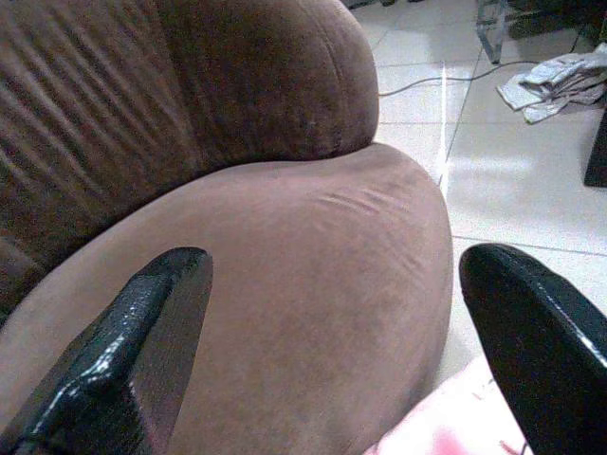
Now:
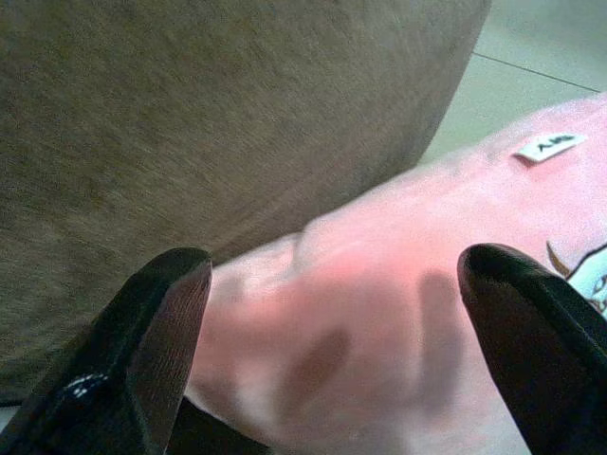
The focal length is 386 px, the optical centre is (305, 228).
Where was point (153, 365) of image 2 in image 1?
on the gripper
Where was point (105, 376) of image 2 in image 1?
on the gripper
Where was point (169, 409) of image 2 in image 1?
on the gripper
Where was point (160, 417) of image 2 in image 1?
on the gripper
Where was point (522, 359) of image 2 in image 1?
on the gripper
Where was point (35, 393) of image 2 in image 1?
on the gripper
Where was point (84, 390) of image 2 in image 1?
on the gripper
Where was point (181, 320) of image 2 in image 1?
on the gripper
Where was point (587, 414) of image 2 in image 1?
on the gripper
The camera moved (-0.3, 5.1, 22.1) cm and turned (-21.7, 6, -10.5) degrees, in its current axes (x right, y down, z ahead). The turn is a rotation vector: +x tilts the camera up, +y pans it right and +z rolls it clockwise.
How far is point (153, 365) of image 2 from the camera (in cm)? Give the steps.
In image 1: it moves with the camera, so can't triangulate
Estimated depth ≈ 6.8 cm
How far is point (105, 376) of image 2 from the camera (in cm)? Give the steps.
In image 1: it moves with the camera, so can't triangulate
Estimated depth ≈ 5.8 cm
